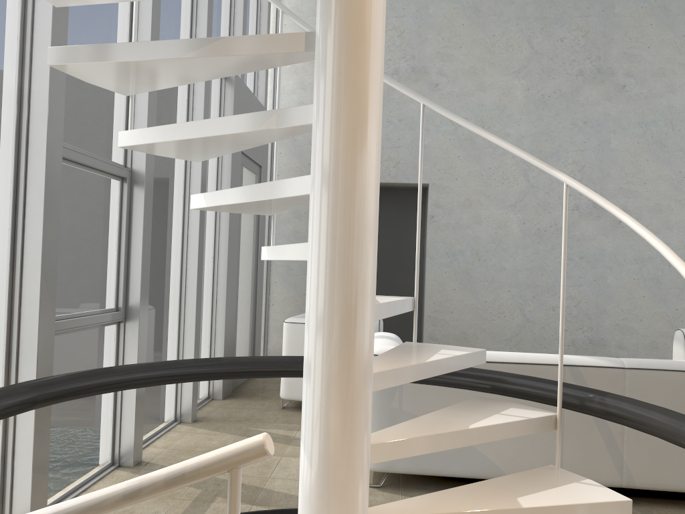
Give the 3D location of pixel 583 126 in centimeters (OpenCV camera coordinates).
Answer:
(268, -144, 658)

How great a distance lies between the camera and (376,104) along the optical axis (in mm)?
1651

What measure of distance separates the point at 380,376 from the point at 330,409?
309 millimetres

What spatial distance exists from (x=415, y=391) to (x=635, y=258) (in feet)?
15.0

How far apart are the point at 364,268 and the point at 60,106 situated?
1.57 meters

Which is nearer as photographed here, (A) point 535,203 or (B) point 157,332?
(B) point 157,332

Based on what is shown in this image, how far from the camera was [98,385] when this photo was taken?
7.29 ft

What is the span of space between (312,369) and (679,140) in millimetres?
6350

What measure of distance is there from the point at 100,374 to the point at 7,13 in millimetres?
1408

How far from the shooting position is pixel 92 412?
298cm

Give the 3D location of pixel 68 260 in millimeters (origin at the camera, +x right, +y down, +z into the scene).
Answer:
(-1253, 17, 2715)

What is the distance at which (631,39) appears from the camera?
6.55m

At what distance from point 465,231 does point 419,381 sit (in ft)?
13.8

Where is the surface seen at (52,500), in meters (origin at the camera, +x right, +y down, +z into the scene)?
(-1.30, 1.09, 2.65)

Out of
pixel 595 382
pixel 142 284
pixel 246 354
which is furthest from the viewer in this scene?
pixel 246 354

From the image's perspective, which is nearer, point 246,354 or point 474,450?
point 474,450

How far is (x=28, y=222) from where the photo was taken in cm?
232

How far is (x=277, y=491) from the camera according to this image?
2.94m

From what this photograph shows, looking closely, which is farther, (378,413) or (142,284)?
(142,284)

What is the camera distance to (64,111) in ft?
8.67

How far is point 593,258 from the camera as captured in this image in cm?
655

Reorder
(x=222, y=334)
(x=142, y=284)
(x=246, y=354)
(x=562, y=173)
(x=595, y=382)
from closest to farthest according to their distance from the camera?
1. (x=562, y=173)
2. (x=595, y=382)
3. (x=142, y=284)
4. (x=222, y=334)
5. (x=246, y=354)

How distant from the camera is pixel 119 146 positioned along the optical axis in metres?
2.22
